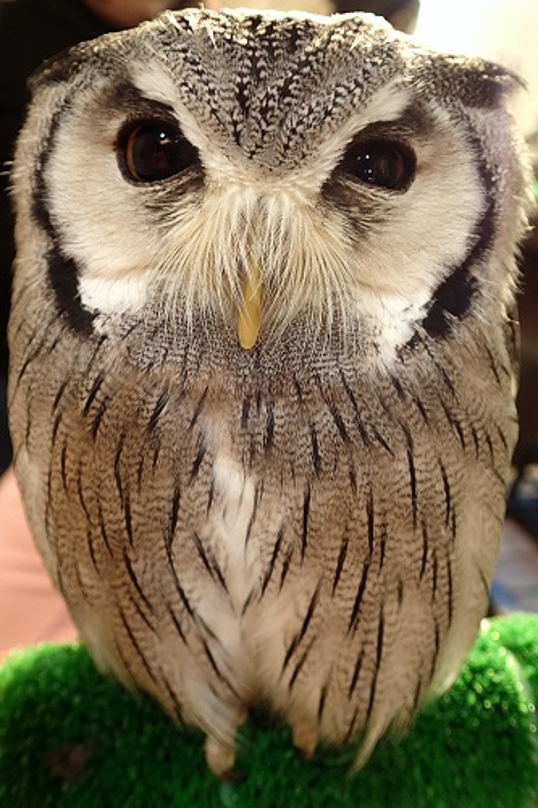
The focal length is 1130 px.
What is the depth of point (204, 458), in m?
0.262
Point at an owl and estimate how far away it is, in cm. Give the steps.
Location: (269, 359)
Endpoints: (256, 16), (307, 753)
Span in the image = √((307 - 256)² + (753 - 16)²) = 739 px
Physical span ≈ 17.0 cm
Distance from the camera = focal length × physical span / span in the image = 1130 × 17.0 / 739 = 26.0 cm
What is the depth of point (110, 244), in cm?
25.0
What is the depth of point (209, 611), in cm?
28.0
